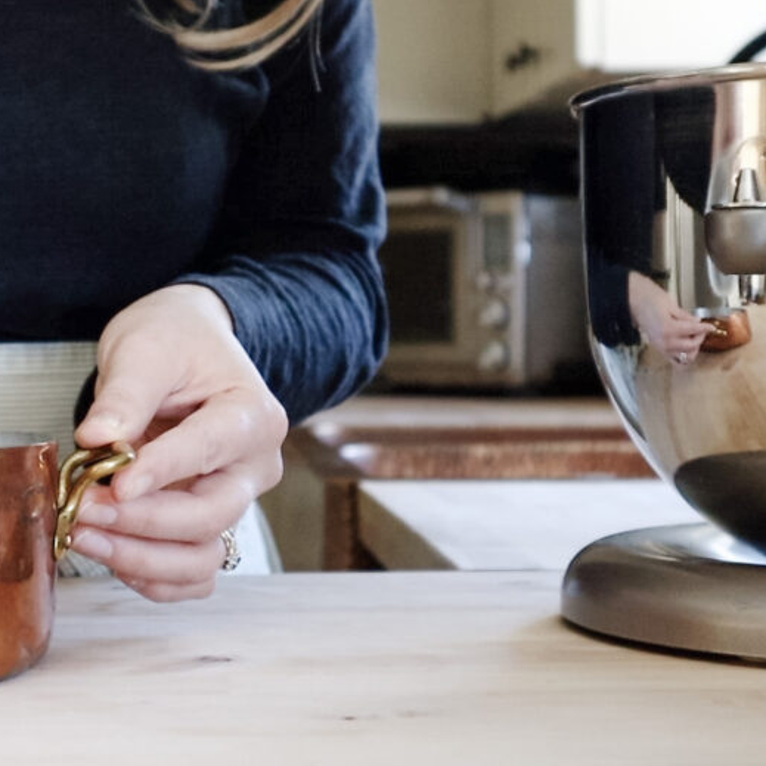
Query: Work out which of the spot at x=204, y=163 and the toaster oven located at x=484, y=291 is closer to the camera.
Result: the spot at x=204, y=163
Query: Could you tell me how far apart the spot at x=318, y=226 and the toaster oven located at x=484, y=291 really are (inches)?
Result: about 56.7 in
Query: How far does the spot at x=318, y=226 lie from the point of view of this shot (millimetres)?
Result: about 1217 mm
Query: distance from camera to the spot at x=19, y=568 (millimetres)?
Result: about 801 mm
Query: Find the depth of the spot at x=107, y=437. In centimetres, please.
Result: about 84.5 cm
